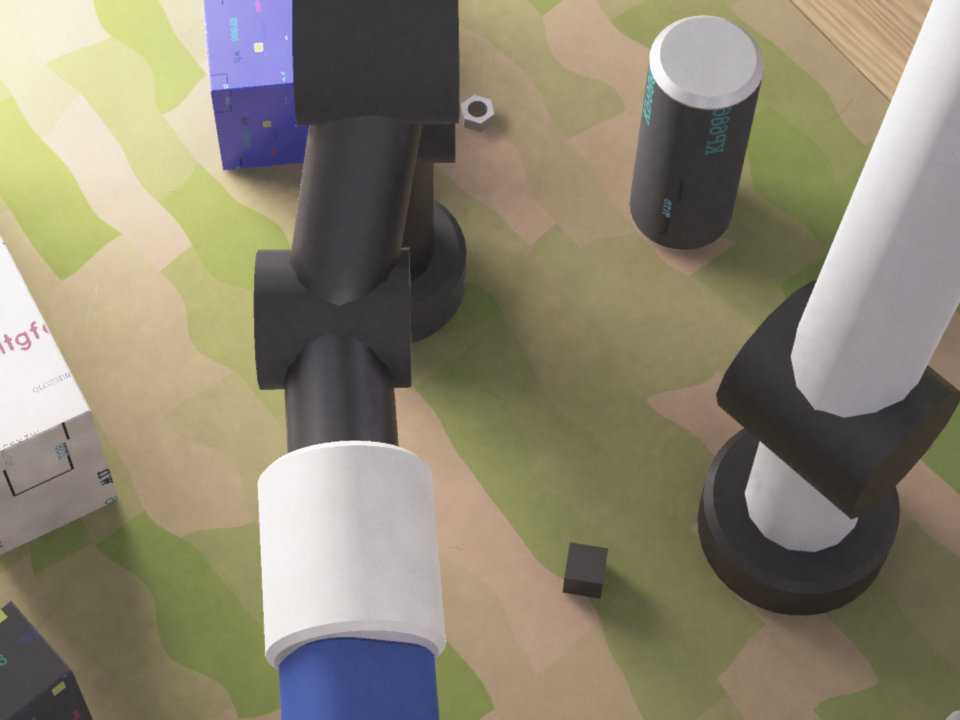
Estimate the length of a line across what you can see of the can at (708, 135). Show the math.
Physical size ≈ 5.2 cm
Edge pixels: (640, 122), (747, 143)
Apparent size = sqrt((747 - 640)^2 + (143 - 122)^2) = 109 px
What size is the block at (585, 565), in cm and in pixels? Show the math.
Physical size ≈ 2.4 cm
Edge pixels: (581, 595), (589, 545)
Apparent size = sqrt((589 - 581)^2 + (595 - 545)^2) = 51 px
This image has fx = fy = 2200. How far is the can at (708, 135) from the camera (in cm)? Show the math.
Depth = focal length * physical size / apparent size = 2200 * 5.2 / 109 = 105.0 cm
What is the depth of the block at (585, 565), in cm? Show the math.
Depth = focal length * physical size / apparent size = 2200 * 2.4 / 51 = 103.5 cm
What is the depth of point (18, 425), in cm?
96.6
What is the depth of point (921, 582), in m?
1.039
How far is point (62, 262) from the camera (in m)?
1.115
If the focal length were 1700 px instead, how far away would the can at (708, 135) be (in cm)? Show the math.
Depth = focal length * physical size / apparent size = 1700 * 5.2 / 109 = 81.1 cm
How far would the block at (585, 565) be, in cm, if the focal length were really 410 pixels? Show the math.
Depth = focal length * physical size / apparent size = 410 * 2.4 / 51 = 19.3 cm
